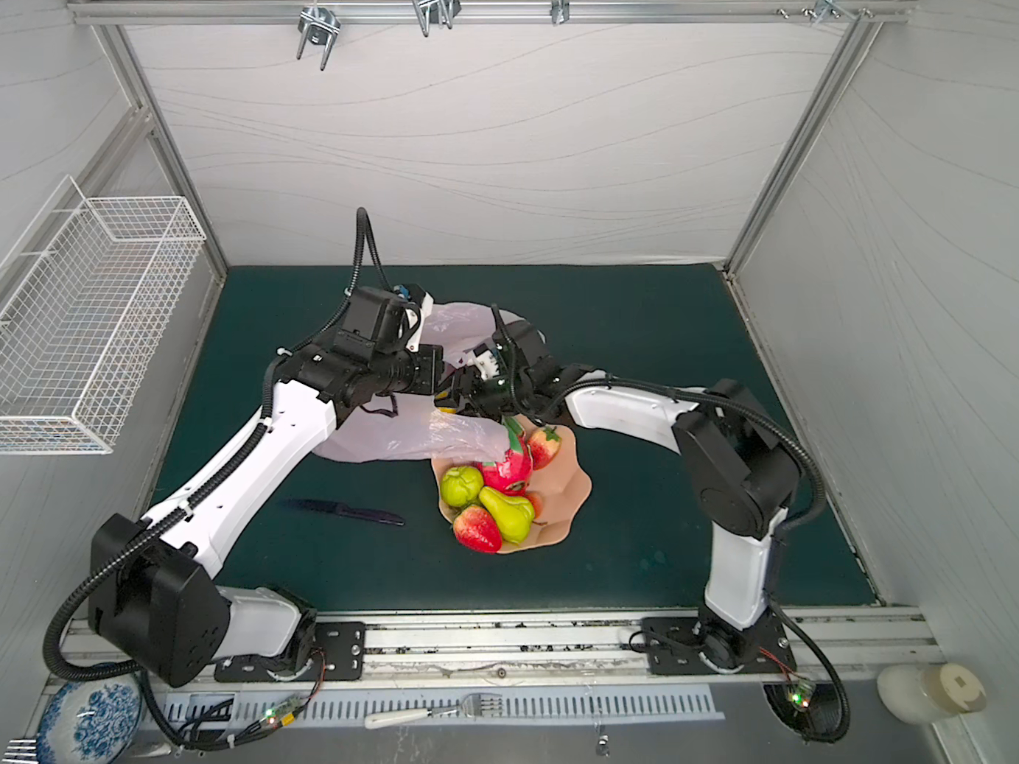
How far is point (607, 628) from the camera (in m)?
0.786
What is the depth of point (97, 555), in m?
0.412
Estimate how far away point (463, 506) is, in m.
0.811
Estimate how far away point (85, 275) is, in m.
0.772
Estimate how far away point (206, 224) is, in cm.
115.7
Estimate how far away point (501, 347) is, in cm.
75.2
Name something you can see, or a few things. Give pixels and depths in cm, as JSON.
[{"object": "dark blue knife", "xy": [384, 517], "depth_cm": 87.2}, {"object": "white wire basket", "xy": [55, 353], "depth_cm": 69.9}]
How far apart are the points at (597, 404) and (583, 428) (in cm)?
4.3
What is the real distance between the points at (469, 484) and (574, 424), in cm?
20.8
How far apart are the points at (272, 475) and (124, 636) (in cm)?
15.7
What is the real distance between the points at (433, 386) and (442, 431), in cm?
9.2
